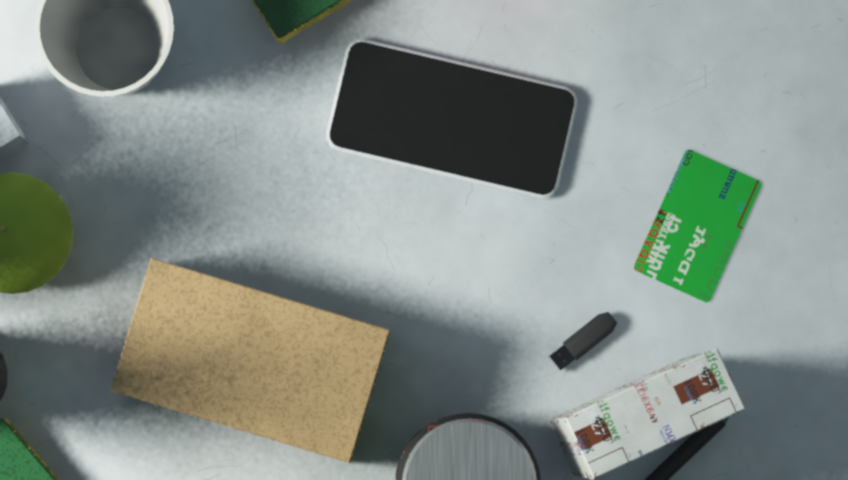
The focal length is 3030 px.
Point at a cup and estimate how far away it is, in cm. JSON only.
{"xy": [104, 42], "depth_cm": 194.2}
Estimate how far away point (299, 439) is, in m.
1.861
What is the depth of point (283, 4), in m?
1.917
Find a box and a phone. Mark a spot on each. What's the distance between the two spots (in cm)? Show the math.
Box: at (250, 360), depth ≈ 186.4 cm
Phone: at (452, 118), depth ≈ 193.8 cm
Offset in the image plane ≈ 19.7 cm
Depth offset = 193.8 − 186.4 = 7.4 cm
Total distance = √(offset in the image plane² + depth offset²) = √(19.7² + 7.4²) = 21.0 cm
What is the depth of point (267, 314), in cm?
186.6
